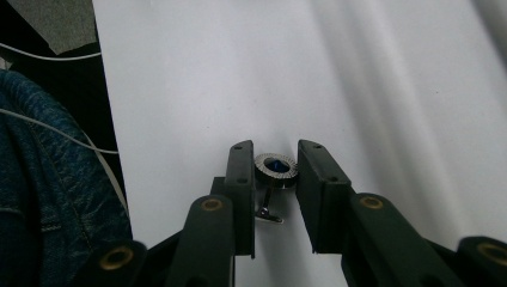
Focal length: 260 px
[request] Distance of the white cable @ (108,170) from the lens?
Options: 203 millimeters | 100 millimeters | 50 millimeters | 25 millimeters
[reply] 203 millimeters
